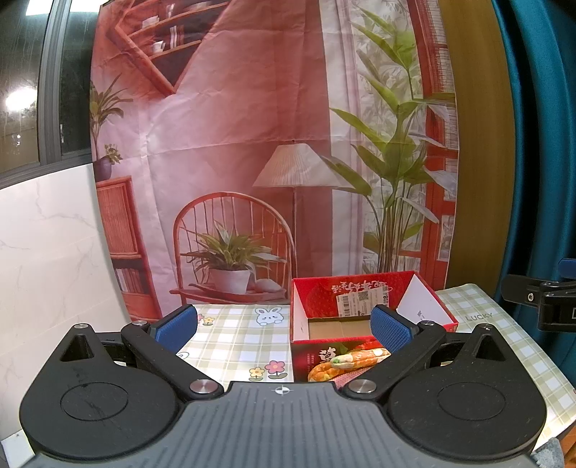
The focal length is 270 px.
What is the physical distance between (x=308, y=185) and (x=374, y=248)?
275 millimetres

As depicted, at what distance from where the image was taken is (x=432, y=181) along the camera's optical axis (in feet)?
2.170

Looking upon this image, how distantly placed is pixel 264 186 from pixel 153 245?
442mm

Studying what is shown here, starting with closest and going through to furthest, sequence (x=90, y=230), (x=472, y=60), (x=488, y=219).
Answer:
(x=472, y=60)
(x=488, y=219)
(x=90, y=230)

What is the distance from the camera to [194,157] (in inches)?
28.47

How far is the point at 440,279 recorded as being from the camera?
29.72 inches

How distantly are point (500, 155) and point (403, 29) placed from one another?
48.9cm

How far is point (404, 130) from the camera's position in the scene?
0.629m

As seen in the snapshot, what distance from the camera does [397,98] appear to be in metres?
0.601

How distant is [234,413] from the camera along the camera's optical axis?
0.049m

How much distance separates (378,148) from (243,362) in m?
0.634

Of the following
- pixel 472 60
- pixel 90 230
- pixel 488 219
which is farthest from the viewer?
pixel 90 230

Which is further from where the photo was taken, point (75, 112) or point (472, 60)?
point (75, 112)

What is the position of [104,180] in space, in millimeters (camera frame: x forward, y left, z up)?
(764, 636, 207)

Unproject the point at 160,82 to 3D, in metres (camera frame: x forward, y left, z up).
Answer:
(0.637, 0.378, 0.475)

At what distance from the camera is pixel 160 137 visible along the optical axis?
2.310 feet

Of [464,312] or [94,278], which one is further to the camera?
[94,278]

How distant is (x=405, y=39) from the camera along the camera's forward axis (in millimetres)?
528

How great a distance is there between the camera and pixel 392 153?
2.159 feet

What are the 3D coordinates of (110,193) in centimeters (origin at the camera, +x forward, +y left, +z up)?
(77.9, 61.4, 16.2)

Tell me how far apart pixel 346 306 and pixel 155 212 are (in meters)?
0.652

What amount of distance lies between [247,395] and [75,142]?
1.254 meters

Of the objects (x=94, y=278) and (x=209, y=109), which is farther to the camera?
(x=94, y=278)
